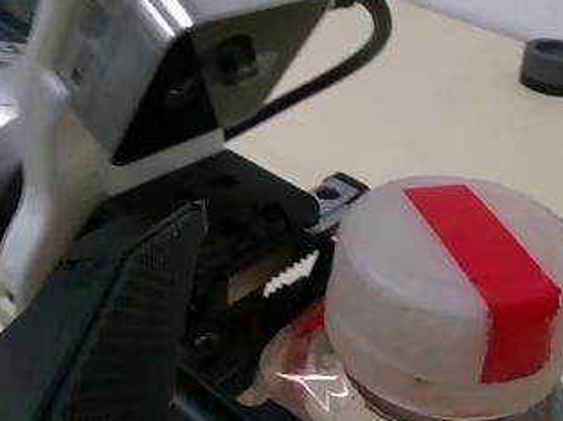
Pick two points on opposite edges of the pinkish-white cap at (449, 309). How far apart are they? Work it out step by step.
True size: about 3.7 cm
Edge pixels: (428, 418), (476, 180)
Apparent size = sqrt((476 - 428)^2 + (418 - 180)^2) = 243 px
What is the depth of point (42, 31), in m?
0.13
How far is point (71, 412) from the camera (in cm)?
6.1
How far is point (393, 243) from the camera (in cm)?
10.4
